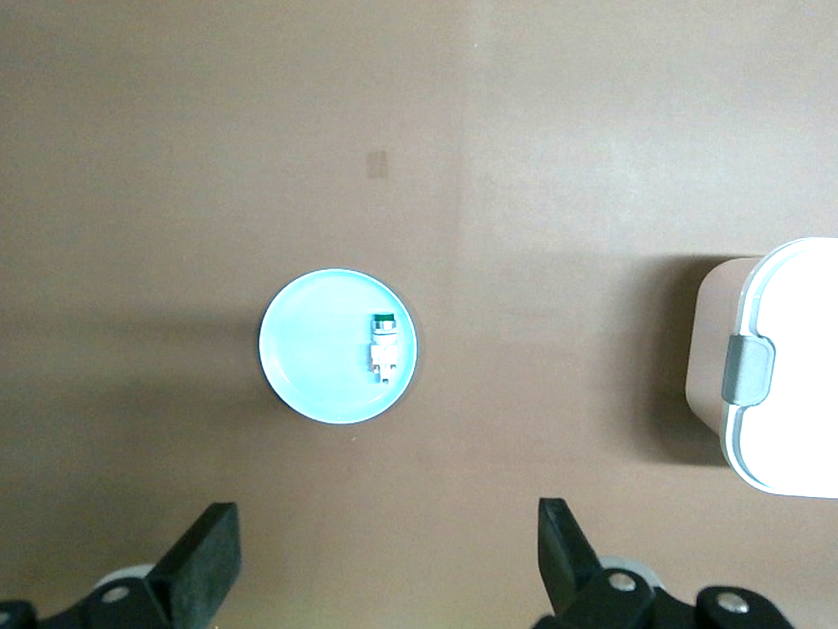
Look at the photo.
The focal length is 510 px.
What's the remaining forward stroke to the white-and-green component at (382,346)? Around 41.7 cm
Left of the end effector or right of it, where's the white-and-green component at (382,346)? Left
